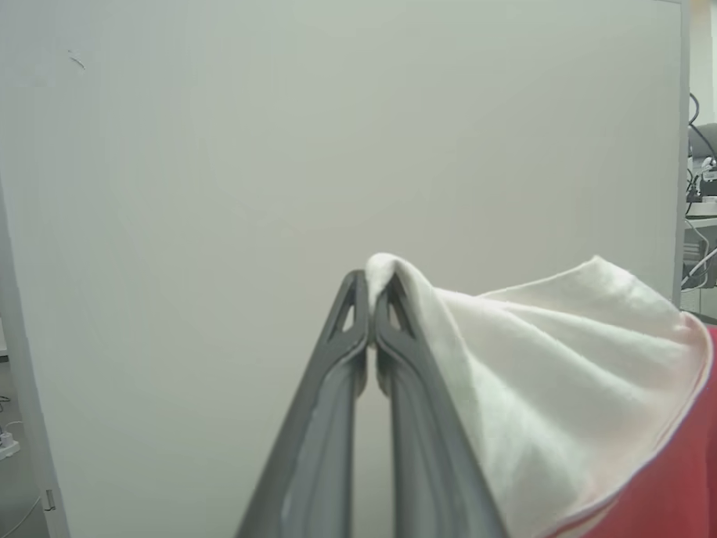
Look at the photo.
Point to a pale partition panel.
(326, 127)

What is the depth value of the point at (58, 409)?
55.1 cm

